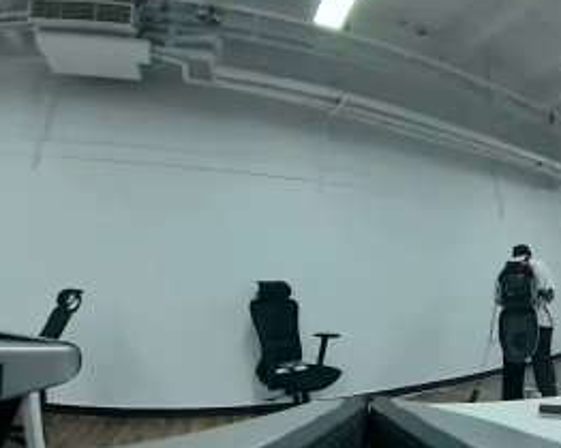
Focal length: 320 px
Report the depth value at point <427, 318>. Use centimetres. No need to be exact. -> Roughly 294 cm.
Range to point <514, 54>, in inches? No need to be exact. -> Depth: 108 in.
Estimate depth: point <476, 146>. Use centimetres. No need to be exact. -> Looks like 305 cm.
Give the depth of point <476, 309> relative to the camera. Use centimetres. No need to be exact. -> Around 305 cm.
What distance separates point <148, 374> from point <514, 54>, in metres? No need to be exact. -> It comes to 4.79 m.
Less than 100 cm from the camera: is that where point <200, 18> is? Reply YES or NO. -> NO
